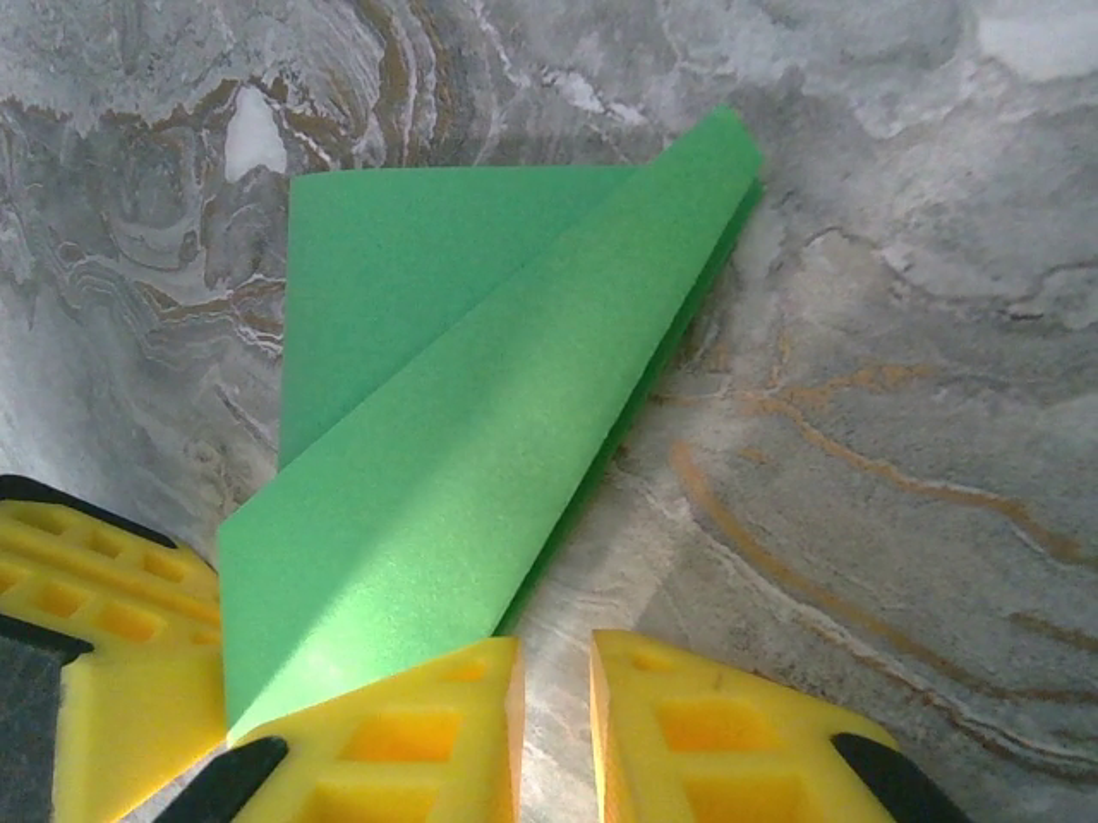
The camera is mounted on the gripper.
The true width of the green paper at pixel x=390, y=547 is 3.2 centimeters.
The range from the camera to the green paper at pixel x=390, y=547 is 10.3 centimeters.
